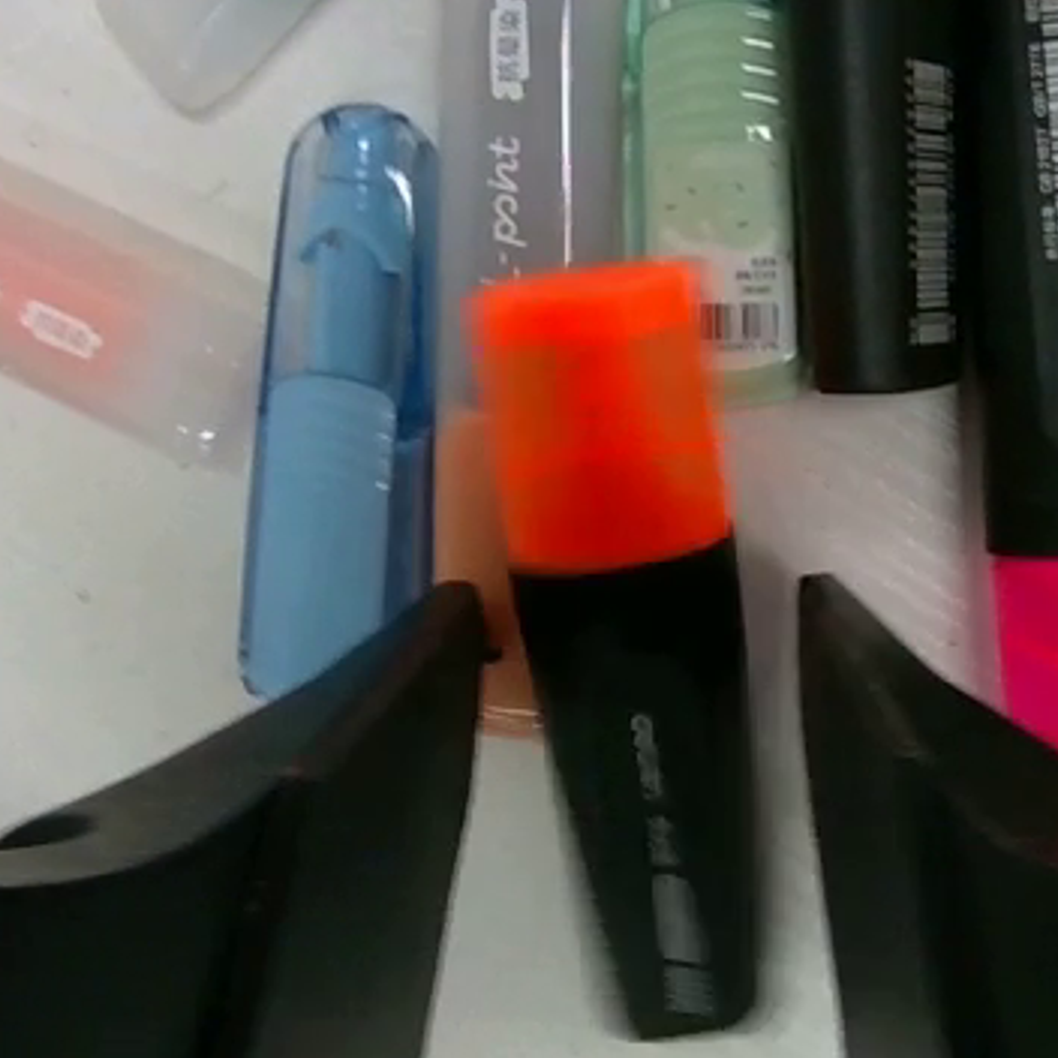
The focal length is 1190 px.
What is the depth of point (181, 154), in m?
0.17
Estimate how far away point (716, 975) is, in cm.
14.5
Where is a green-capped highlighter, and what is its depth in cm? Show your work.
Position in the image: (707, 28)
Endpoints: (630, 64), (781, 57)
Size in the image = sqrt((781 - 630)^2 + (64 - 57)^2) = 151 px
Real size ≈ 1.9 cm
Distance = focal length * real size / size in the image = 1190 * 1.9 / 151 = 15.0 cm
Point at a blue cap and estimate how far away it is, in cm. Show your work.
Position in the image: (338, 488)
Endpoints: (262, 397), (430, 408)
Size in the image = sqrt((430 - 262)^2 + (408 - 397)^2) = 168 px
Real size ≈ 2.4 cm
Distance = focal length * real size / size in the image = 1190 * 2.4 / 168 = 17.0 cm
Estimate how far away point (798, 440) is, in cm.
15.9
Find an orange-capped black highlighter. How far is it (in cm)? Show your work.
Position in the image: (593, 365)
Endpoints: (533, 666), (744, 636)
Size in the image = sqrt((744 - 533)^2 + (666 - 636)^2) = 213 px
Real size ≈ 2.5 cm
Distance = focal length * real size / size in the image = 1190 * 2.5 / 213 = 14.0 cm
